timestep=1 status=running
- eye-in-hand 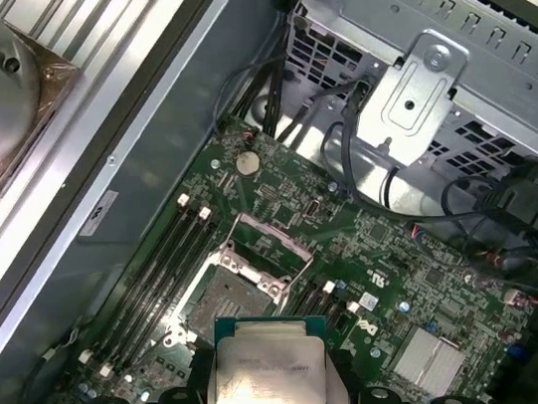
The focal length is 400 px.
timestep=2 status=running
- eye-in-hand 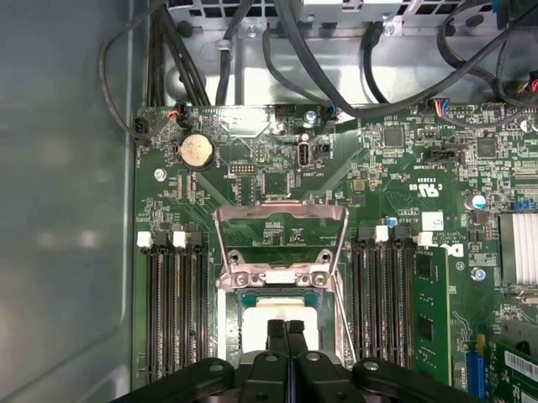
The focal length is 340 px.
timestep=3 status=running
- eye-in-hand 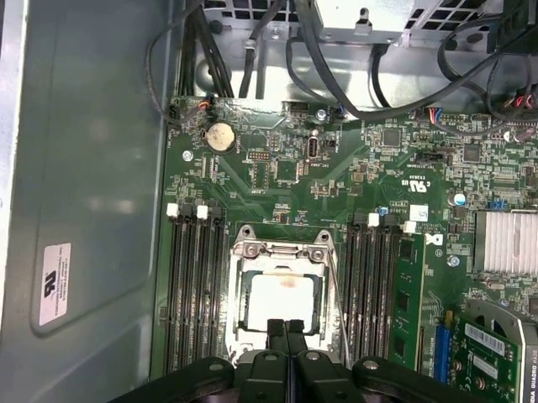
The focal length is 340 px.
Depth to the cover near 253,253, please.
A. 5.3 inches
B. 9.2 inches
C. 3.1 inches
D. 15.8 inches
B.
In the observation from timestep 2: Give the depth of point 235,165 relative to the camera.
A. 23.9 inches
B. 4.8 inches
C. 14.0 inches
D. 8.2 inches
D.
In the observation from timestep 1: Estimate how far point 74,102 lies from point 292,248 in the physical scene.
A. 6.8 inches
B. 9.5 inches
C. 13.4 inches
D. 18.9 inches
B.
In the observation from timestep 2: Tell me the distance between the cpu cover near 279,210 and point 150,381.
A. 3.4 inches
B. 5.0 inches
B.
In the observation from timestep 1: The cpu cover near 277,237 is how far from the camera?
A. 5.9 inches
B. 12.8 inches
B.
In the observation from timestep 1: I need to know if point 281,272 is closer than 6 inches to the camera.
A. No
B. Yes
A.
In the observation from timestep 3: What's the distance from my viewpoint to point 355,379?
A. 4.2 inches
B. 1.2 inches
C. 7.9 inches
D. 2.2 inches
A.
